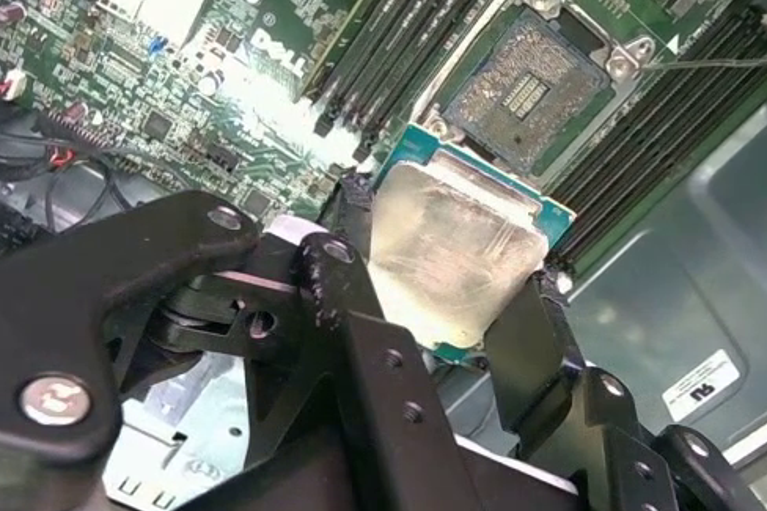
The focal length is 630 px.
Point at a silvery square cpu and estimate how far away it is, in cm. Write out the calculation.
Position in the image: (458, 249)
Edge pixels: (372, 202), (518, 290)
Size in pixels = sqrt((518 - 372)**2 + (290 - 202)**2) = 170 px
Physical size ~ 4.1 cm
Distance from the camera = focal length * physical size / size in pixels = 630 * 4.1 / 170 = 15.2 cm
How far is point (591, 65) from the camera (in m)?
0.273
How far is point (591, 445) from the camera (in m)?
0.099
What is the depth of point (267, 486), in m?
0.067
